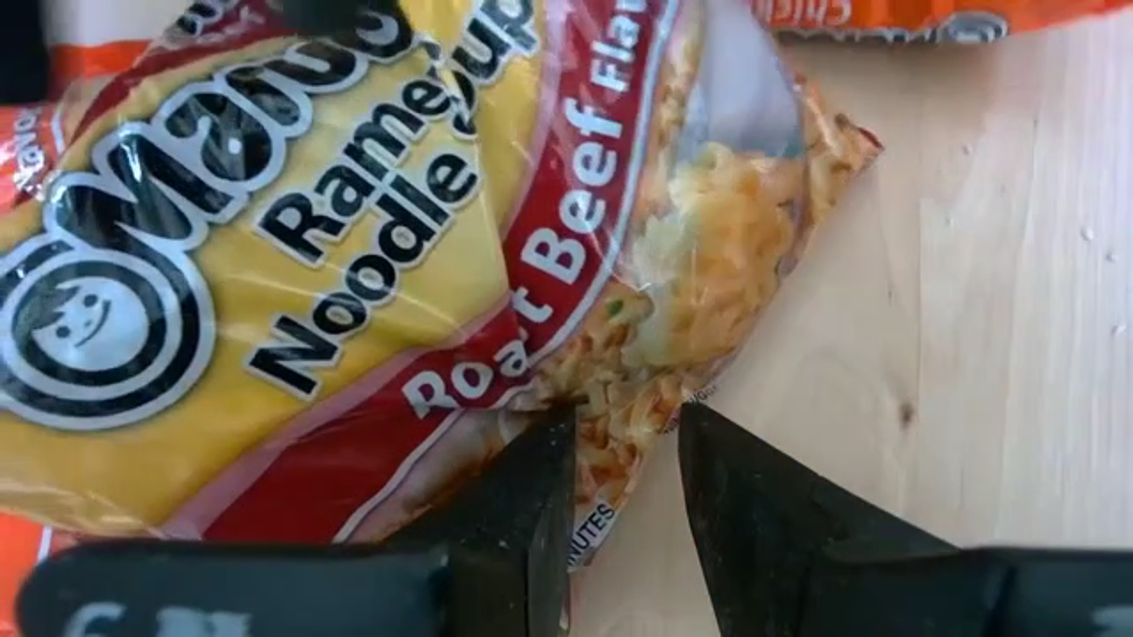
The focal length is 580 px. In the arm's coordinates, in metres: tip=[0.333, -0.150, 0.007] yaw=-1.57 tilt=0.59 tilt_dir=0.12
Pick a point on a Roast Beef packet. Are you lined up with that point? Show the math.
Roast Beef packet: pixel (354, 248)
Going straight down, the gripper lands at: (624, 424)
Offset right in the image ≈ -0.034 m
Offset up in the image ≈ 0.020 m
Image right, in the arm's axes = (cos(yaw), sin(yaw)) = (cos(-1.57), sin(-1.57)) = (0.001, -1.000)
Image up, in the arm's axes = (-sin(yaw), cos(yaw)) = (1.000, 0.001)
Move = offset right × image right + offset up × image up = -0.034 × (0.001, -1.000) + 0.020 × (1.000, 0.001) = (0.020, 0.034) m
Target = tip + move = (0.333, -0.150) + (0.020, 0.034) = (0.353, -0.116) m
Length of the move = √(0.020² + 0.034²) = 0.039 m
Lined up (within 0.02 m)? 0.039 ≥ 0.02, so no
